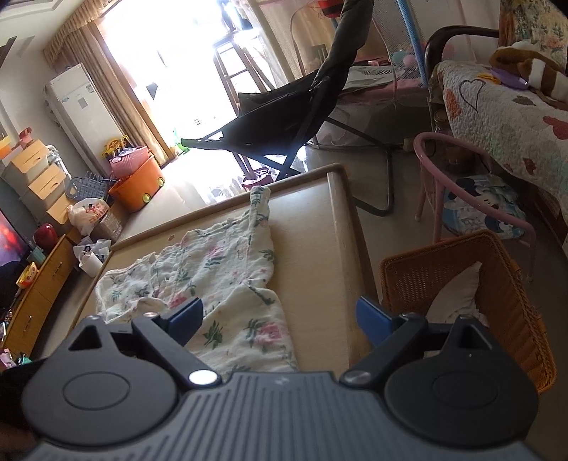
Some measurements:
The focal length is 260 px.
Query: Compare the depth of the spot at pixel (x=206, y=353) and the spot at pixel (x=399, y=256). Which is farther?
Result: The spot at pixel (x=399, y=256)
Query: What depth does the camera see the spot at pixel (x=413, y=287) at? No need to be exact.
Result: ~579mm
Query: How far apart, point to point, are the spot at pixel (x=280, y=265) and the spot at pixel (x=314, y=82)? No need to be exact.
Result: ~642mm
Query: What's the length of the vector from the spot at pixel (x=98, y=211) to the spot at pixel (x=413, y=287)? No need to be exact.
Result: ~2248mm
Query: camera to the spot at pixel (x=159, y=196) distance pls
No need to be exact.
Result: ~2165mm
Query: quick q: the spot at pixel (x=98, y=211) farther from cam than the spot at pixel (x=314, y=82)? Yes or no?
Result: Yes
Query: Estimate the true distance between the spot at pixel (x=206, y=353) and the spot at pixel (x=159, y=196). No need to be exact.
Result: ~2244mm
